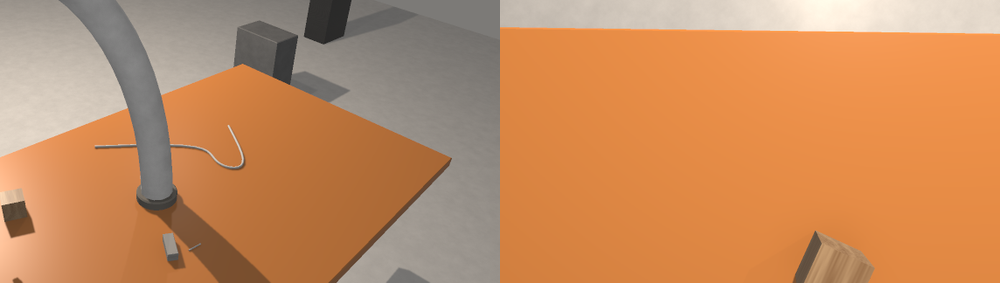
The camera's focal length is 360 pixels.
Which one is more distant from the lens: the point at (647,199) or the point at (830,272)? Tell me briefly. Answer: That would be the point at (647,199).
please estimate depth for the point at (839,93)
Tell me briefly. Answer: Its depth is about 0.314 m.
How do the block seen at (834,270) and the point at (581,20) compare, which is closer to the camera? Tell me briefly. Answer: Should be the block seen at (834,270).
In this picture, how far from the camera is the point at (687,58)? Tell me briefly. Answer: Roughly 0.323 m.
